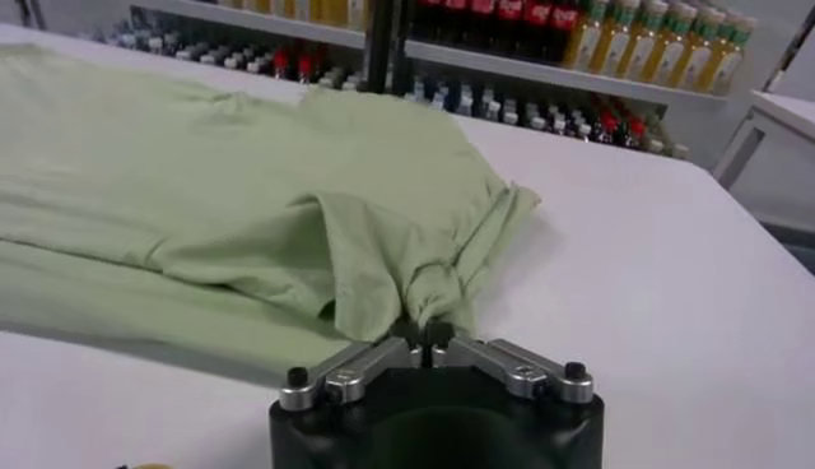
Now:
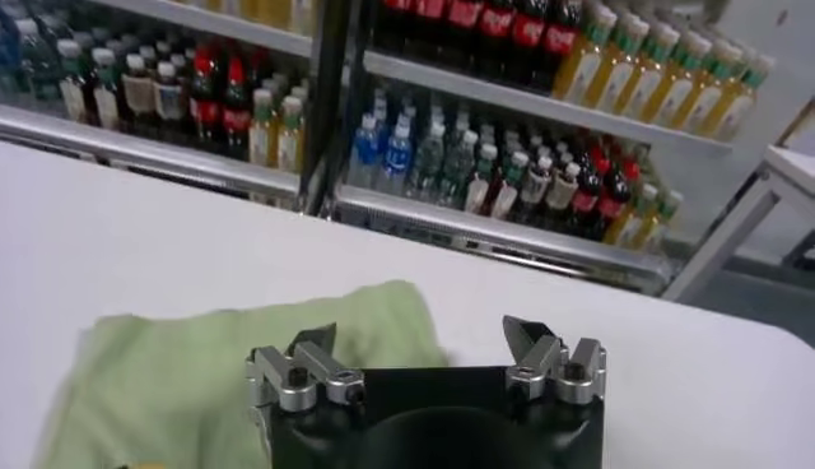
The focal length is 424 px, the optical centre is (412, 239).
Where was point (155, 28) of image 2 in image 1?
[241, 40]
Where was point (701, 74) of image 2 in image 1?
[690, 37]
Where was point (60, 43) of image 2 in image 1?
[177, 53]
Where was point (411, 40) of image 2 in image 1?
[442, 28]
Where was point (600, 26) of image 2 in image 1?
[597, 3]
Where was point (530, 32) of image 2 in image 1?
[538, 13]
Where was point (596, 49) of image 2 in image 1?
[596, 23]
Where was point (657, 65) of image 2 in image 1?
[650, 32]
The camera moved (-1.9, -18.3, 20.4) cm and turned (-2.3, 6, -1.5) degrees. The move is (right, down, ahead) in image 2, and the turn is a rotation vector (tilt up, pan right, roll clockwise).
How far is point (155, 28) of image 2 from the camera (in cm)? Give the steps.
Match in image 1: (241, 40)
Lens distortion: small
Without the rotation = (241, 40) rotated by (2.3, -6, 1.5) degrees = (189, 3)
Shift in x = 189 - 155 = 34 px
Pixels from centre = 189 - 412 = -223 px
Depth = (focal length * move right - pixels from centre * move ahead) / shift = (424 * (-1.9) - (-223) * 20.4) / 34 = (-805.6 - (-4549.2)) / 34 = 3743.6 / 34 = 110.1 cm
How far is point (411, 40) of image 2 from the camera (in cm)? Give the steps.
Match in image 1: (442, 28)
Lens distortion: small
Without the rotation = (442, 28) rotated by (2.3, -6, 1.5) degrees = (404, 7)
Shift in y = 7 - 40 = -33 px
Pixels from centre = 7 - 239 = -232 px
Depth = (focal length * move down - pixels from centre * move ahead) / shift = (424 * (-18.3) - (-232) * 20.4) / (-33) = (-7759.2 - (-4732.8)) / (-33) = -3026.4 / (-33) = 91.7 cm
